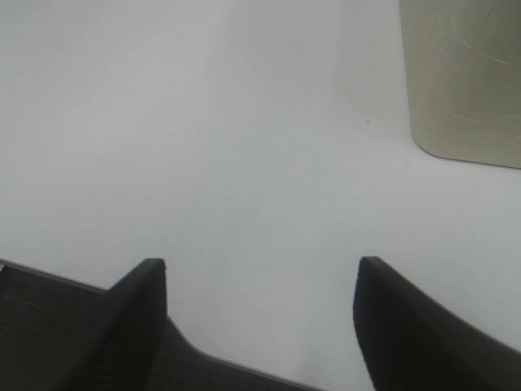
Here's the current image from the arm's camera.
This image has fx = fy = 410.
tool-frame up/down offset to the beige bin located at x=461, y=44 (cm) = up 6
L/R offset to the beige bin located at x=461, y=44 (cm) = right 17
